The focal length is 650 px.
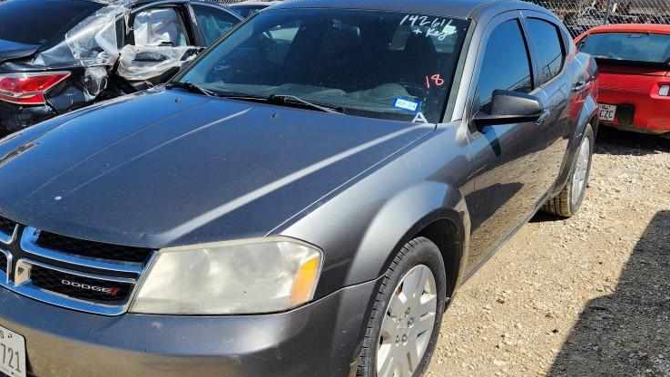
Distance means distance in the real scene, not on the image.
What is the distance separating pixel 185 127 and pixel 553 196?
282 cm

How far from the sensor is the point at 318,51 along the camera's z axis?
3277 millimetres

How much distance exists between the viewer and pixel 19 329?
196 centimetres

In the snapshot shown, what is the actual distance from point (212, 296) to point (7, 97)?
133 inches

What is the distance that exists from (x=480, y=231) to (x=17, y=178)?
2.06 meters

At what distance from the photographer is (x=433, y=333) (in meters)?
2.79

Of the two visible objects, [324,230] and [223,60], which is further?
[223,60]

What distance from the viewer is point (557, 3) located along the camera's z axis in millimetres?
14712

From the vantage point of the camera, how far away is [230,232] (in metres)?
1.99

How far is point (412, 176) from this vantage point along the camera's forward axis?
2.50 meters

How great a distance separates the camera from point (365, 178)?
2.32 meters

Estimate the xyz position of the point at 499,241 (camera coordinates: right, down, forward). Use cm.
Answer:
(90, 29, 362)

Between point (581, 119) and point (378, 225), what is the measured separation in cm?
294

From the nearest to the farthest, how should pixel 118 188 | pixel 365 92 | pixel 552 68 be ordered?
1. pixel 118 188
2. pixel 365 92
3. pixel 552 68

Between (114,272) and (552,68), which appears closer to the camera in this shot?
(114,272)

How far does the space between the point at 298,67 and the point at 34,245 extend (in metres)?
1.63

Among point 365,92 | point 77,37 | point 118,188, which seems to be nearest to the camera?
point 118,188

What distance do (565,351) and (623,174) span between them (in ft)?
13.0

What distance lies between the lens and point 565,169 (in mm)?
4544

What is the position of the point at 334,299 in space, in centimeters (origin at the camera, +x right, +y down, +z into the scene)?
(0, 35, 206)

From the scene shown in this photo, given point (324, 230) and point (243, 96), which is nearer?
point (324, 230)

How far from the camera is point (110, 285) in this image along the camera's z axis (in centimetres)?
195

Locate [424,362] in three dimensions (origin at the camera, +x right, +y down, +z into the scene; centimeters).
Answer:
(38, 74, 278)
